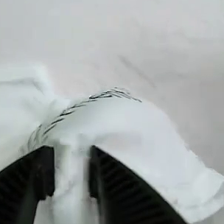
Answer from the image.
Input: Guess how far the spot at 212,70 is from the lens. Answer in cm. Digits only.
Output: 30.5
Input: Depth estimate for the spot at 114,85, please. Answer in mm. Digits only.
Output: 316
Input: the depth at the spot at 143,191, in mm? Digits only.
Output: 108
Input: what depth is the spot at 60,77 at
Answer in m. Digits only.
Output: 0.326
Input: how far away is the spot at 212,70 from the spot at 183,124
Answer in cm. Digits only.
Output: 5.4
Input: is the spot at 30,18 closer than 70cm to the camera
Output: yep
